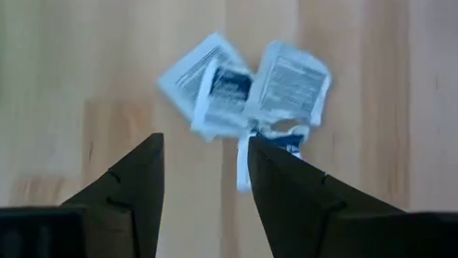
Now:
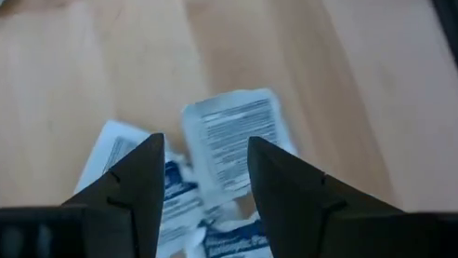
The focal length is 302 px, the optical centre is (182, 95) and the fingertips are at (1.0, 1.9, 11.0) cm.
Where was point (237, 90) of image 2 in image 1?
[309, 54]
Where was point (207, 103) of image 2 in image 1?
[287, 49]
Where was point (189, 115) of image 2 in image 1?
[271, 49]
